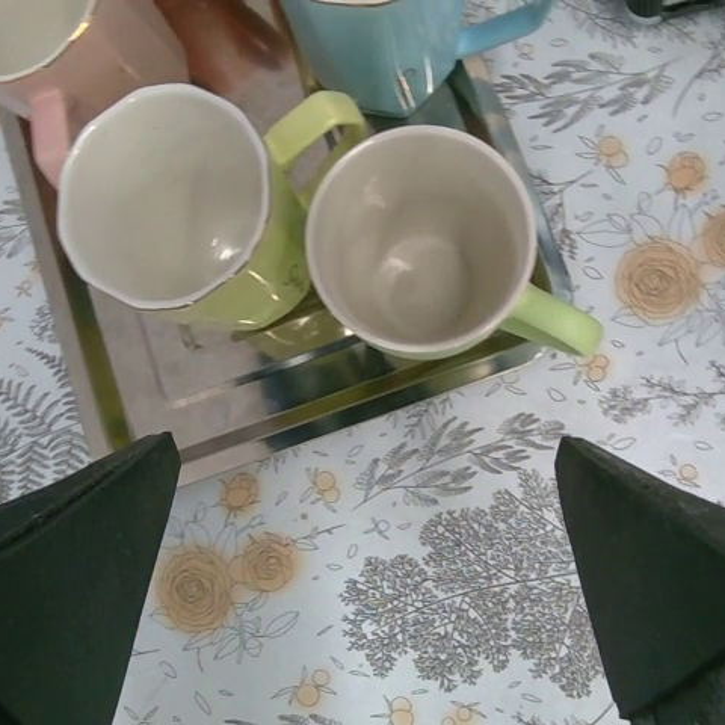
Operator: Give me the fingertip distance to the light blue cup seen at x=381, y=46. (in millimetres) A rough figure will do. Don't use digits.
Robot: one hundred eighty-two millimetres
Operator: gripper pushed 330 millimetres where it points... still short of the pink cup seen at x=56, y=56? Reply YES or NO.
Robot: NO
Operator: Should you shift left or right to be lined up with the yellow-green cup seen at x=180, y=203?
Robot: left
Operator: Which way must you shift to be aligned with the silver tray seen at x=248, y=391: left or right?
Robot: left
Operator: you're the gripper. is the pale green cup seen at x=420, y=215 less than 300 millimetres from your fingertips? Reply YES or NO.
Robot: YES
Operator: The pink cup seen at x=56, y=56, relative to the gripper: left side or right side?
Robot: left
